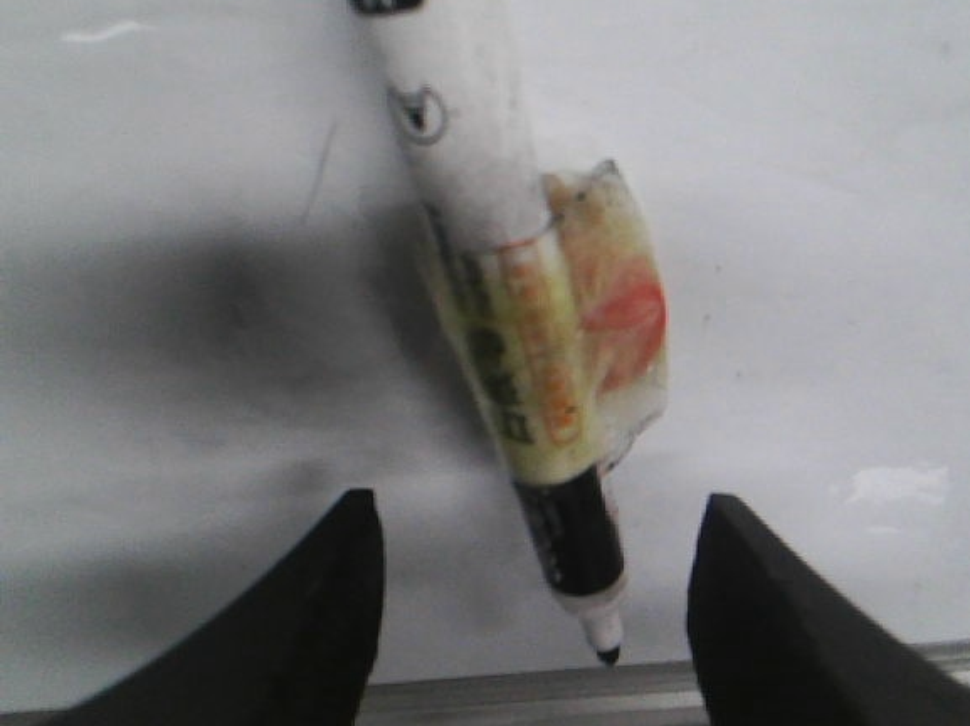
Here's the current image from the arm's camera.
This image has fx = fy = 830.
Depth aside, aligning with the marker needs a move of 10 mm left and 71 mm up.
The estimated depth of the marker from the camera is 82 mm.
